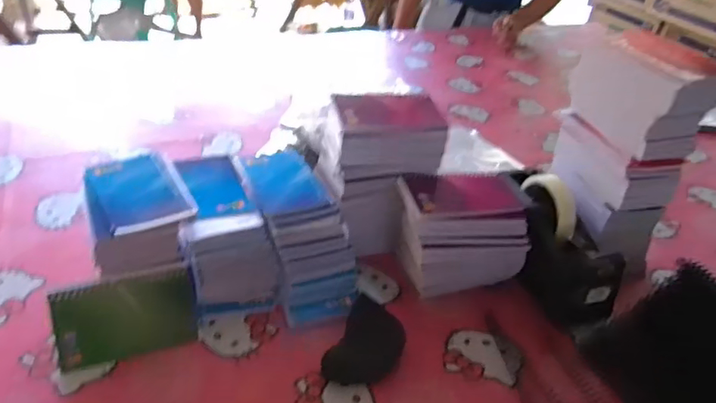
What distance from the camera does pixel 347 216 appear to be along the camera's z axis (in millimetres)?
700

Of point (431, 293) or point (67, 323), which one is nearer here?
point (67, 323)

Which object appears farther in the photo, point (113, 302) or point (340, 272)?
point (340, 272)

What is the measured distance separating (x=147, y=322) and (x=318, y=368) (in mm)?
180

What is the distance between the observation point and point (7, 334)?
0.56 metres

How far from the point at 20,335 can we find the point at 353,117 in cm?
41.8

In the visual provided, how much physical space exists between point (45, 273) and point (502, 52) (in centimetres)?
115.4

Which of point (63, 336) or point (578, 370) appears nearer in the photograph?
point (63, 336)

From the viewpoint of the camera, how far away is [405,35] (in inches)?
57.65

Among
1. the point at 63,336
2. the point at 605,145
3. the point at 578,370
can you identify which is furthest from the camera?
the point at 605,145

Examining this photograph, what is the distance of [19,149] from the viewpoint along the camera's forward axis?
82.9cm

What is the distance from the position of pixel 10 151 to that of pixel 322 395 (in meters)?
0.63

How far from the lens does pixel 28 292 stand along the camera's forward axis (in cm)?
60.3

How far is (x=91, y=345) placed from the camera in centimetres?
53.5

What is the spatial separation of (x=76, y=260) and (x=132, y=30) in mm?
2095

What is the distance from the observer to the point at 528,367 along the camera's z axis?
0.58 m

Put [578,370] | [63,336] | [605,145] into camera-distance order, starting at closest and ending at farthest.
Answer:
[63,336], [578,370], [605,145]

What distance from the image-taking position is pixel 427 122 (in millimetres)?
627

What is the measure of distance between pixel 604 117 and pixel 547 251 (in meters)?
0.17

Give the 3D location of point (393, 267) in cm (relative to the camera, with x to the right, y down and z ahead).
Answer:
(4.6, 8.5, 69.9)

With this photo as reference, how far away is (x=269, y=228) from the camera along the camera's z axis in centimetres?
60.7

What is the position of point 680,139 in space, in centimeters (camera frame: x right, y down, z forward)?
(37.1, -7.2, 62.9)

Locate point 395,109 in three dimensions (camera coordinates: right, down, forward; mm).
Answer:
(45, -111, 657)
